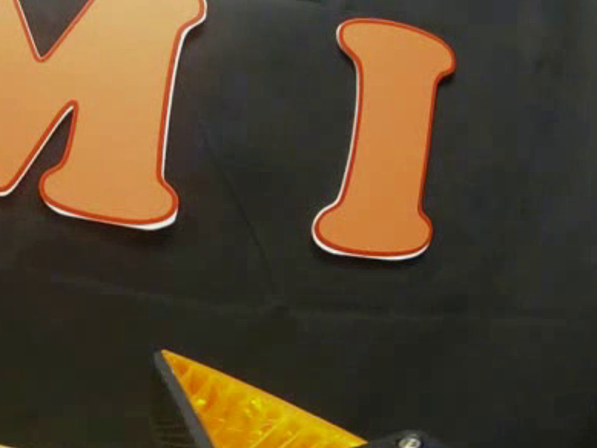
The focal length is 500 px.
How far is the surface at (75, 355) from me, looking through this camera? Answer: Looks like 49.4 centimetres.
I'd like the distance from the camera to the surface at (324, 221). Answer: I'd say 53.7 centimetres.
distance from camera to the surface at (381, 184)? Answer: 55.1 centimetres.
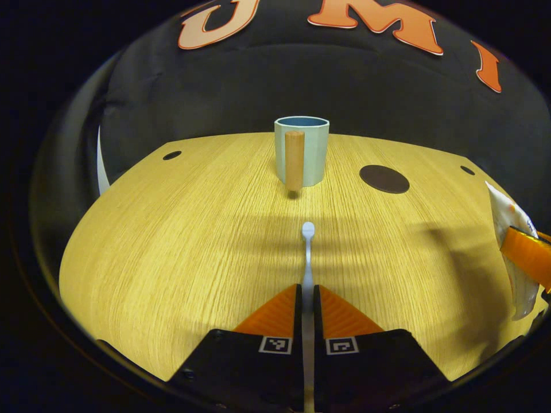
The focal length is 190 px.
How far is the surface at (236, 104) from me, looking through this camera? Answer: Looks like 44.7 centimetres.
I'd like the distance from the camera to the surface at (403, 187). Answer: I'd say 28.2 centimetres.
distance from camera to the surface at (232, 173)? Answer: 35.8 centimetres.
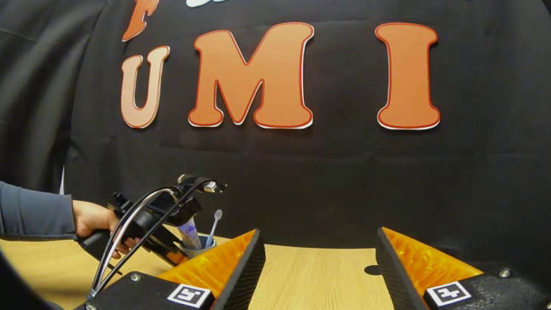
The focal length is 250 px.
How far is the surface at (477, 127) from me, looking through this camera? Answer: Looks like 43.1 centimetres.
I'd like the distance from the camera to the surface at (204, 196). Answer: I'd say 70.6 centimetres.
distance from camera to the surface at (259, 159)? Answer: 62.5 centimetres.
